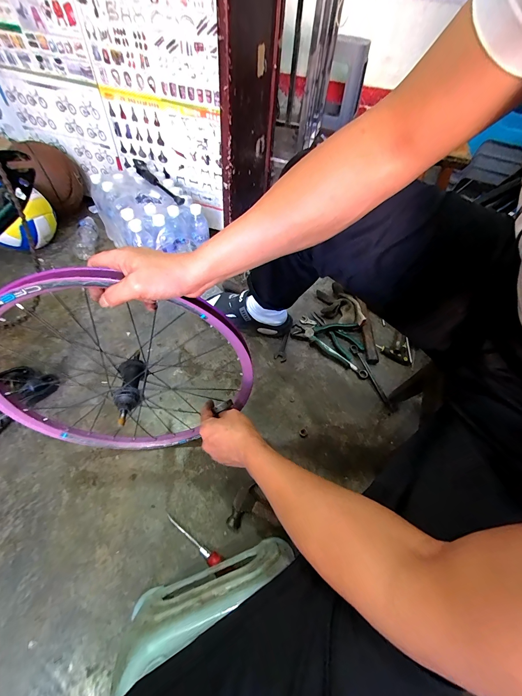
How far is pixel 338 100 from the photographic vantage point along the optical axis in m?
1.82

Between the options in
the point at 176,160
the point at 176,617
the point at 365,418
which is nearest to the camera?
the point at 176,617

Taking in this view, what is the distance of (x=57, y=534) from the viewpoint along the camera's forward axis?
51.3 cm

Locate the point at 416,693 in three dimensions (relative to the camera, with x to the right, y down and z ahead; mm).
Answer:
(118, 263, 211)

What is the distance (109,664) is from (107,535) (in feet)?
0.57

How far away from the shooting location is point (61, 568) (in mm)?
484

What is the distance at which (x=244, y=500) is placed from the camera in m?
0.55

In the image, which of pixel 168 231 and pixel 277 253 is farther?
pixel 168 231

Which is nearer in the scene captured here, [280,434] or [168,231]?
[280,434]

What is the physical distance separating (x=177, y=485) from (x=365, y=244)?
560 millimetres

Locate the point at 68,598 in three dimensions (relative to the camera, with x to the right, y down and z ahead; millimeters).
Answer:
(-320, 416, 460)

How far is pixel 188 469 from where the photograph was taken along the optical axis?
1.946 feet

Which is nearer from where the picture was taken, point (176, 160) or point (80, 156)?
point (176, 160)

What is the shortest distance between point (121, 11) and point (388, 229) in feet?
2.94

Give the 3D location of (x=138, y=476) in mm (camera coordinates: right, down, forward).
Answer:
(-255, 267, 578)

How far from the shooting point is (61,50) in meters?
0.77

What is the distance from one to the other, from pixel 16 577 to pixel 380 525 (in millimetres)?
617

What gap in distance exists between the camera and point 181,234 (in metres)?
0.83

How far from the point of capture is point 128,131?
890mm

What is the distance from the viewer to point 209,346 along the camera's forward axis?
79.9 centimetres

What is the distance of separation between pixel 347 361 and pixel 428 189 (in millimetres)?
495

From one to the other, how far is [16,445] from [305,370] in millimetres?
680

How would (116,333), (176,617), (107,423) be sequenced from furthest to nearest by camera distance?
(116,333) > (107,423) > (176,617)
